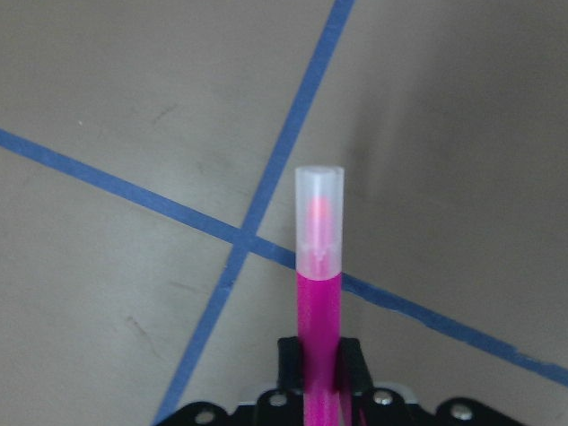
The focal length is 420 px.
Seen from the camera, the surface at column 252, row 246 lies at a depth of 23.4 cm.
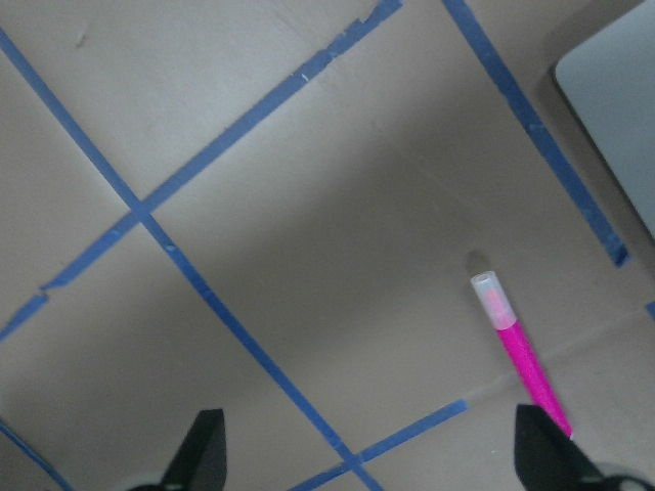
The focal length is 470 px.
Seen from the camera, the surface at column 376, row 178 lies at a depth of 31.2 cm.
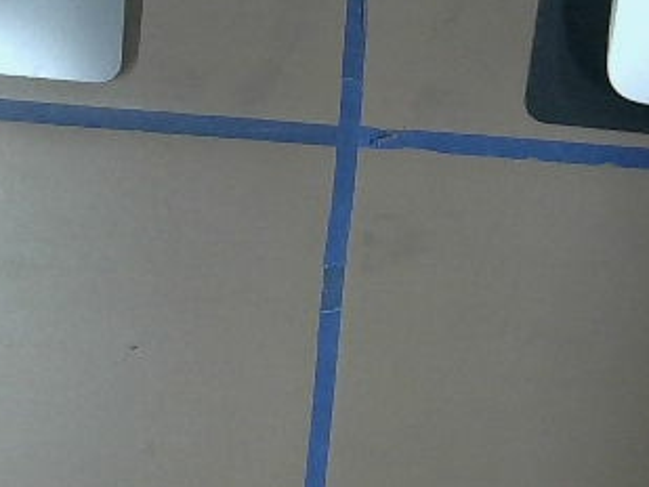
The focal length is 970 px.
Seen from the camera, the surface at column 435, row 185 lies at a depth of 45.8 cm.
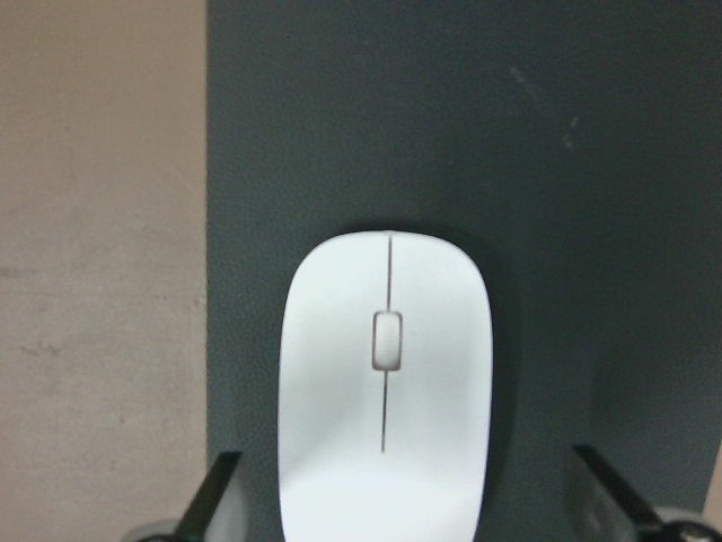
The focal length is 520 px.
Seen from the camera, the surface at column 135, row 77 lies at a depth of 14.4 cm.
